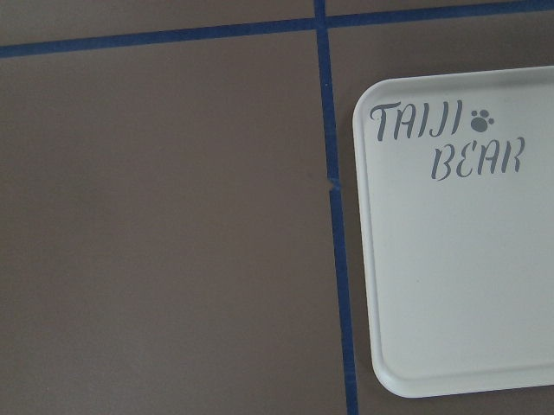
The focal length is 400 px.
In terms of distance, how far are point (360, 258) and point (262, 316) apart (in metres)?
0.098

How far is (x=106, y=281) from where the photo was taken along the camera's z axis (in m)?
0.346

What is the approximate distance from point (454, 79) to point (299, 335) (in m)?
0.252

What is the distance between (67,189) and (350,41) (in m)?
0.270

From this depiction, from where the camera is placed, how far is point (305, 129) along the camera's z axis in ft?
1.117

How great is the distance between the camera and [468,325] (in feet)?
1.128

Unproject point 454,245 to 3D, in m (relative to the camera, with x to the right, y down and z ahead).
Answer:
(0.150, 0.030, 0.342)

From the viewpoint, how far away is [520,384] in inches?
13.52

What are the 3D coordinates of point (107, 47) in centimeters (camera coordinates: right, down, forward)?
(-14.3, -13.7, 33.8)

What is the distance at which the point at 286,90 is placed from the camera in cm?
33.9

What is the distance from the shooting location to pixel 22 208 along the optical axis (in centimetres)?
34.4

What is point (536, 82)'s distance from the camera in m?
0.335

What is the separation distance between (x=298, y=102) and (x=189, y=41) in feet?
0.345

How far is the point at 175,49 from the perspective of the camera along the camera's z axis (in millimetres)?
338

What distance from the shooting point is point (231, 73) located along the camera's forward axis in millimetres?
339

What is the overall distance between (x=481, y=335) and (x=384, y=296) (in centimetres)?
9.0

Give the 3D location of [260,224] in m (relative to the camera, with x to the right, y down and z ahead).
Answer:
(-0.014, 0.012, 0.344)

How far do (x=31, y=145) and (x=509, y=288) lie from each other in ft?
1.394
